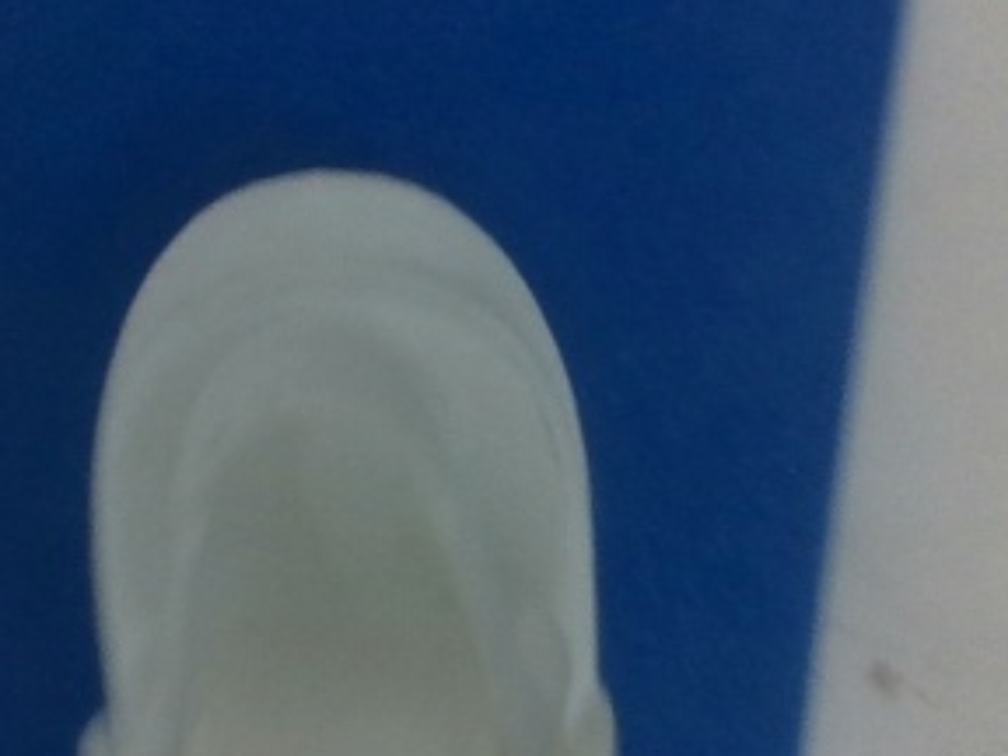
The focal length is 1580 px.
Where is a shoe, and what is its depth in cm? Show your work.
Pixel: (351, 687)
Opposite edges: (103, 669), (596, 651)
Apparent size = √((596 − 103)² + (669 − 651)²) = 493 px
Real size ≈ 5.3 cm
Distance = focal length × real size / apparent size = 1580 × 5.3 / 493 = 17.0 cm
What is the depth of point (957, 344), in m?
0.163
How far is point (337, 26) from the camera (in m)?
0.156
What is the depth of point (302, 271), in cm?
15.6
